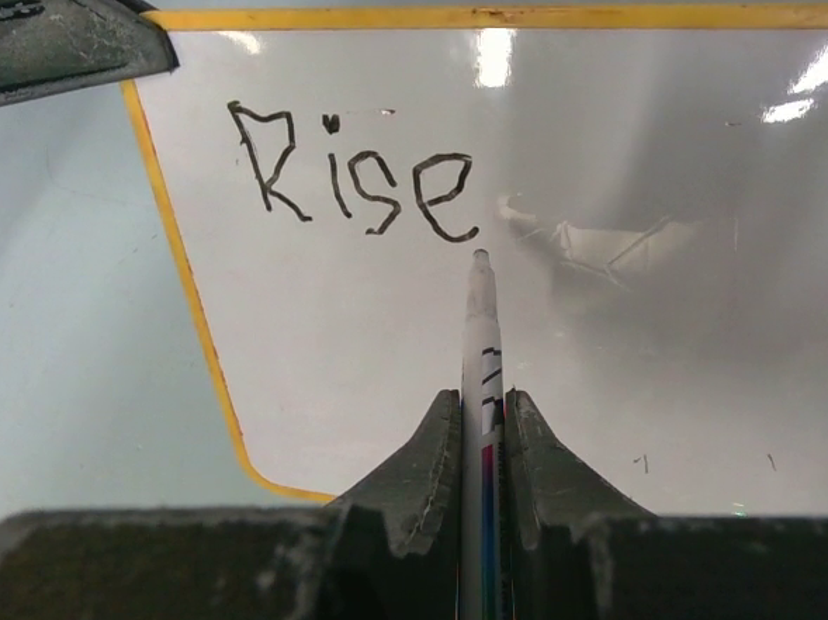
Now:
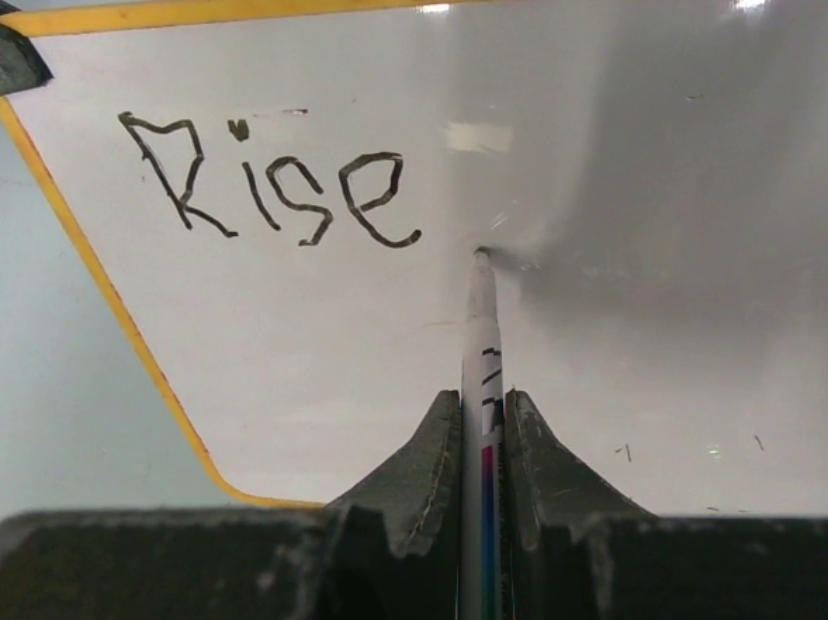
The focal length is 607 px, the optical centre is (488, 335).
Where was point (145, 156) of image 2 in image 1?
[243, 141]
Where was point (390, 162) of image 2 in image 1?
[460, 162]
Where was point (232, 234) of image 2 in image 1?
[307, 218]
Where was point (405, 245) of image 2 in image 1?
[463, 240]
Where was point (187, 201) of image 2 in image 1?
[272, 185]
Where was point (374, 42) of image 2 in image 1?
[461, 57]
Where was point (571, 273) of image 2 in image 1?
[609, 278]
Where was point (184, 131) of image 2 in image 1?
[283, 121]
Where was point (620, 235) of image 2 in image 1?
[656, 245]
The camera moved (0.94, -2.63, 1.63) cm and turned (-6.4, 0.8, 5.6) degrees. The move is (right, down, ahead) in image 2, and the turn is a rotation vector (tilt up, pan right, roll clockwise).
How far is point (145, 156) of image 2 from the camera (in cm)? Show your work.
Same point in image 1: (243, 141)
Lens distortion: small
Corrected for the turn = (243, 141) rotated by (6.4, -0.8, -5.6) degrees = (201, 89)
Shift in y = 89 − 156 = -67 px
Pixels from centre = 89 − 335 = -246 px
Depth = (focal length × move down − pixels from centre × move ahead) ÷ shift = (607 × (-2.63) − (-246) × 1.63) ÷ (-67) = (-1596.41 − (-400.98)) ÷ (-67) = -1195.43 ÷ (-67) = 17.8 cm
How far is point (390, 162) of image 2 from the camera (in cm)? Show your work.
Same point in image 1: (460, 162)
Lens distortion: small
Corrected for the turn = (460, 162) rotated by (6.4, -0.8, -5.6) degrees = (429, 90)
Shift in y = 90 − 162 = -72 px
Pixels from centre = 90 − 335 = -245 px
Depth = (focal length × move down − pixels from centre × move ahead) ÷ shift = (607 × (-2.63) − (-245) × 1.63) ÷ (-72) = (-1596.41 − (-399.35)) ÷ (-72) = -1197.06 ÷ (-72) = 16.6 cm
